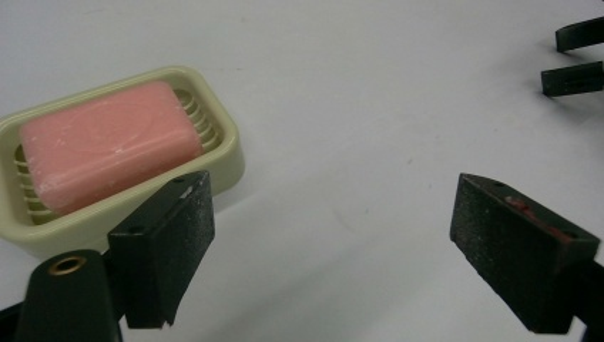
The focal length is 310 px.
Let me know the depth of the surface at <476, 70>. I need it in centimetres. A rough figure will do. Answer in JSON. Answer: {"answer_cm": 29}
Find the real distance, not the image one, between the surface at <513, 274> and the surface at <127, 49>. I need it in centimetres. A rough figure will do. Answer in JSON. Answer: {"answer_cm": 29}
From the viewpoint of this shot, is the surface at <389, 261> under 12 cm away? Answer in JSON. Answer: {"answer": false}
